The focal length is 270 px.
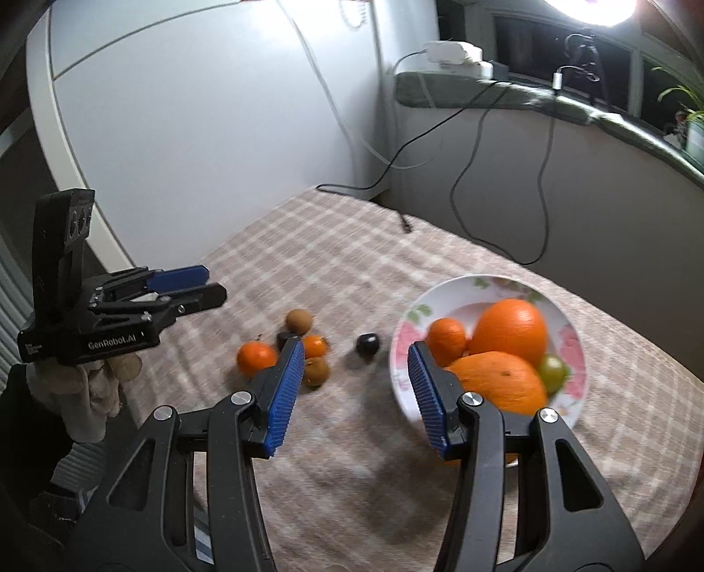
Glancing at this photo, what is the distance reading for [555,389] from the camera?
0.161 meters

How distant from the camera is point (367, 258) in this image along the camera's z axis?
0.335m

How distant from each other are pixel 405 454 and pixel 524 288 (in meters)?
0.188

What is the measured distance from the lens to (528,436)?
6.1cm

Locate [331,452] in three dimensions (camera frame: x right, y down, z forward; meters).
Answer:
(-0.018, 0.136, 0.180)

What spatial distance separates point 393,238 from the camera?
35.7 centimetres

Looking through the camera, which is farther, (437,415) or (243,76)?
(243,76)

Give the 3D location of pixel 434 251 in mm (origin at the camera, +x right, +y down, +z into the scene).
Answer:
(102, -34, 330)

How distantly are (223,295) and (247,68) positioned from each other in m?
0.378

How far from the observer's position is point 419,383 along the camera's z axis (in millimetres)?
100

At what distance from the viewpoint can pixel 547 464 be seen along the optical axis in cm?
4.4

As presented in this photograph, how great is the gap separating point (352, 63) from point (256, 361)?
1.901 ft

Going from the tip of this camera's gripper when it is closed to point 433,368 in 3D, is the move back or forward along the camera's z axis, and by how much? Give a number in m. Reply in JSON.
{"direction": "back", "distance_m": 0.031}

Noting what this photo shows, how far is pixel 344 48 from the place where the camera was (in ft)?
1.344

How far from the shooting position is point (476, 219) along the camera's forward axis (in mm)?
578

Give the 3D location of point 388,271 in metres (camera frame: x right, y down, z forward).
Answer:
(0.041, -0.008, 0.317)

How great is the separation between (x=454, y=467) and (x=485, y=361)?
0.098 metres

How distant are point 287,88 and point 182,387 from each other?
48.3cm

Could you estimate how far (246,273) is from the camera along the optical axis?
0.346m

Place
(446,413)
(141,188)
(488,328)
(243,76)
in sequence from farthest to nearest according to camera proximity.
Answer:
1. (243,76)
2. (141,188)
3. (488,328)
4. (446,413)

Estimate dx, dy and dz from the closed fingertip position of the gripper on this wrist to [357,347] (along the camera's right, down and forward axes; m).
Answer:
(0.002, 0.027, 0.113)

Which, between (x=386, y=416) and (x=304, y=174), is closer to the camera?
(x=386, y=416)

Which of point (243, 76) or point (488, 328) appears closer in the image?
point (488, 328)

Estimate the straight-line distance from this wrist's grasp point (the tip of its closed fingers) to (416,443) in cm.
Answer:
11.4

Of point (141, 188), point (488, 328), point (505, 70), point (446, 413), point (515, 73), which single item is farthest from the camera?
point (515, 73)

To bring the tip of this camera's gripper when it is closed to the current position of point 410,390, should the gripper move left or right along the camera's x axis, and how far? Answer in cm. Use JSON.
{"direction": "right", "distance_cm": 4.1}

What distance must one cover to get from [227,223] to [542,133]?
588 millimetres
